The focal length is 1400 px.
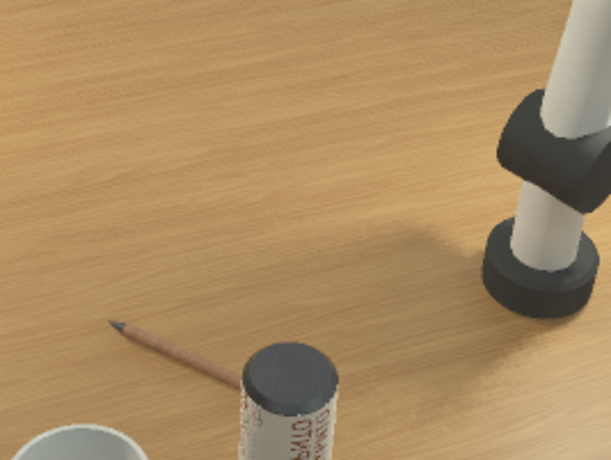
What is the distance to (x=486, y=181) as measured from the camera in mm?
1112

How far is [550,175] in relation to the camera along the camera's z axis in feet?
3.028

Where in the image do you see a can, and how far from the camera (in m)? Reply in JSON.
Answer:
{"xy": [284, 447], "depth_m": 0.777}

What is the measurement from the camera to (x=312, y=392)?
2.513 ft

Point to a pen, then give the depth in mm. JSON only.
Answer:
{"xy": [179, 353], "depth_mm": 950}

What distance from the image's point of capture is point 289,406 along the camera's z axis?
2.491 feet
